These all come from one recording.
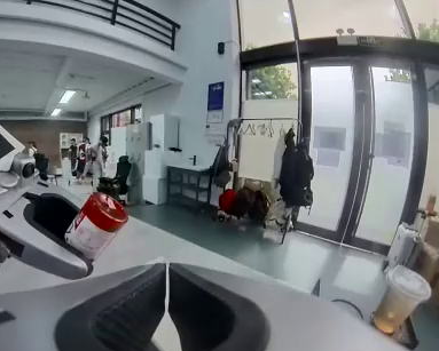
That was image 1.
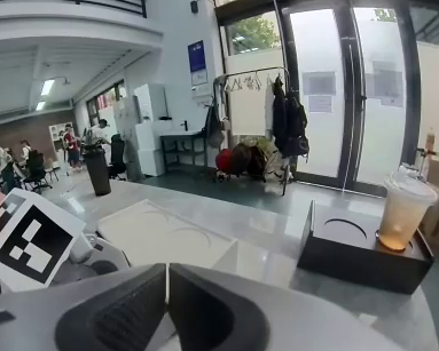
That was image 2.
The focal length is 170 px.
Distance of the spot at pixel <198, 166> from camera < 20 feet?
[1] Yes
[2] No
[1]
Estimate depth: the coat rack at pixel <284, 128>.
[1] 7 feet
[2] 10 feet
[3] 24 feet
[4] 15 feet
[1]
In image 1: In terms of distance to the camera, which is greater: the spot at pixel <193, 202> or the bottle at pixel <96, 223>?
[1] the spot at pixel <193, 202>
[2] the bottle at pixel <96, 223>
[1]
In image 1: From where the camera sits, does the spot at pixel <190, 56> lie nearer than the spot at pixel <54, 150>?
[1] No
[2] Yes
[2]
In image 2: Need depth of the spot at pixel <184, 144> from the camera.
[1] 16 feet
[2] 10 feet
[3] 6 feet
[2]
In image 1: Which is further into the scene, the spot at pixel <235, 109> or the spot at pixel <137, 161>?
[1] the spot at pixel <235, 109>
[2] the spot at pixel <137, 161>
[2]
